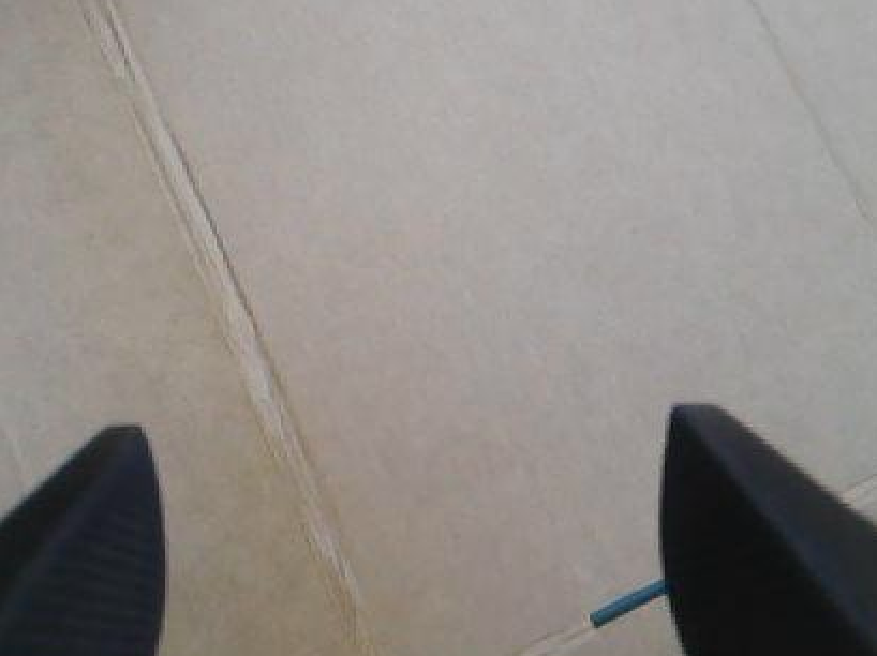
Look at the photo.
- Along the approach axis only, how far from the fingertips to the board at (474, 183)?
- 18.5 centimeters.
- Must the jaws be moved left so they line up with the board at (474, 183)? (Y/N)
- N.
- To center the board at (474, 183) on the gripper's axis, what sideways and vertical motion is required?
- Right by 2.1 centimeters, down by 2.7 centimeters.
